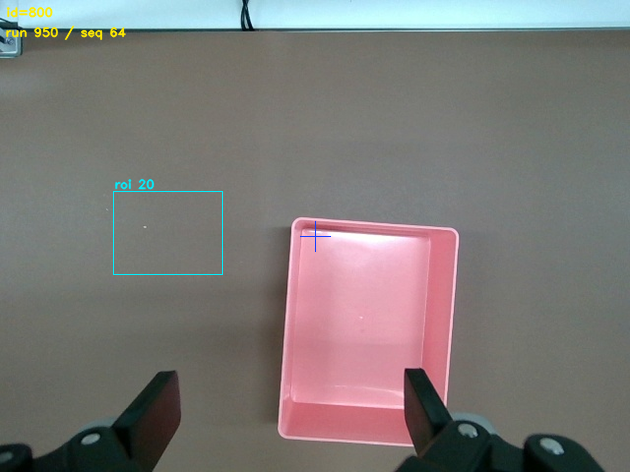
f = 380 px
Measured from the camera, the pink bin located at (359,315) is 64.5 centimeters away.
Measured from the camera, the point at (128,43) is 64.1 centimeters away.
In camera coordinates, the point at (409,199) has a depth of 64.2 centimeters.
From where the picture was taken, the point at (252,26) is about 63.8 centimeters away.
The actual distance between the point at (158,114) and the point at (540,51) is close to 65.5 centimeters.
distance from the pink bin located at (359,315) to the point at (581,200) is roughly 42.3 centimeters
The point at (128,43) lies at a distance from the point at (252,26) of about 21.3 centimeters.
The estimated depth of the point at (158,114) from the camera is 64.2 centimeters.
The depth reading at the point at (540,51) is 63.7 centimeters.
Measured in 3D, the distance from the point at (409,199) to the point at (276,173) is 22.8 centimeters.
